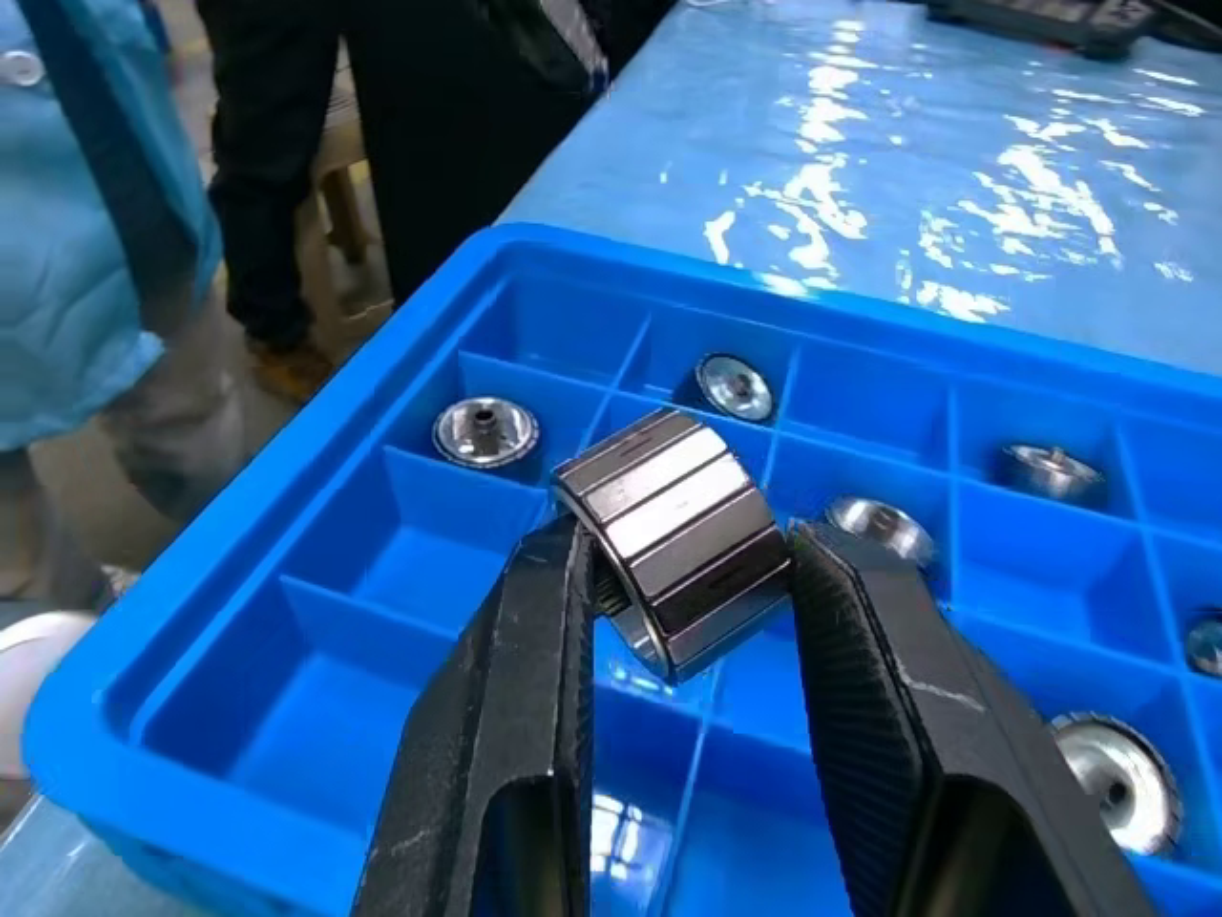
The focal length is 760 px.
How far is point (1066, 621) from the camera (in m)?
0.223
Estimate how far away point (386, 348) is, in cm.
22.7
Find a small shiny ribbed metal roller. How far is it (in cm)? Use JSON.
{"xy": [690, 535], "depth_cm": 9.5}
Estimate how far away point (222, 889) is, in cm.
13.4
